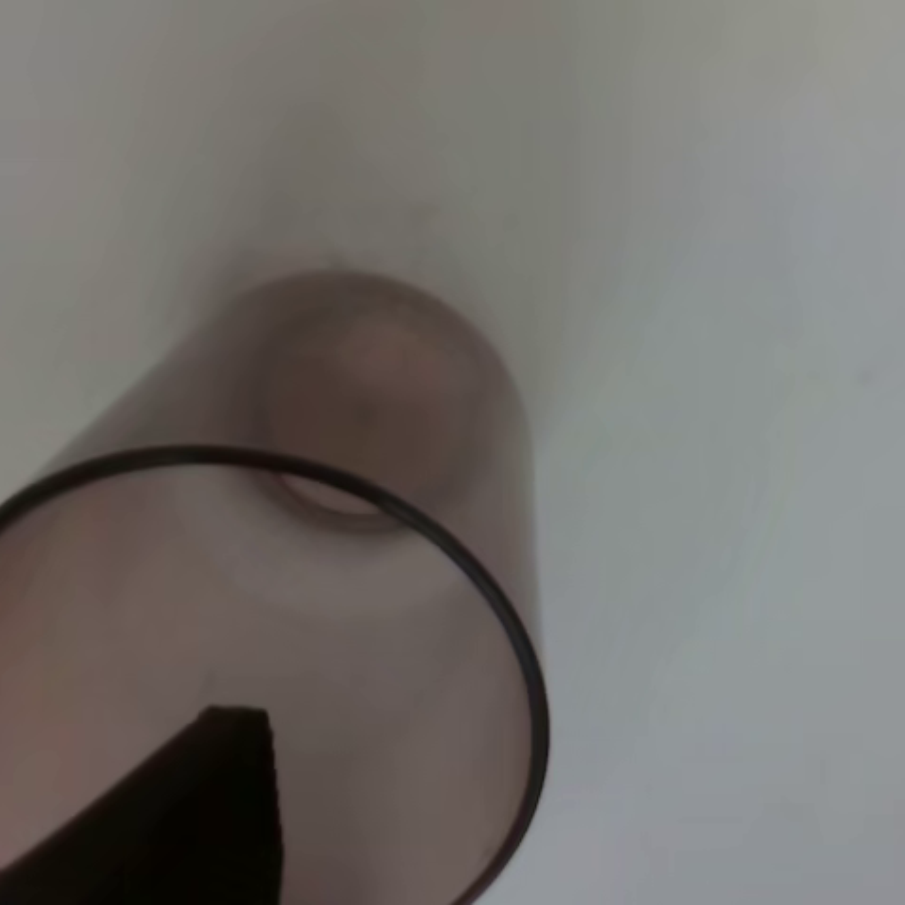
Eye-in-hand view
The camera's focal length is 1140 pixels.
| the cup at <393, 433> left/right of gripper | left |
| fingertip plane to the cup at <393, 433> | 0.10 m |
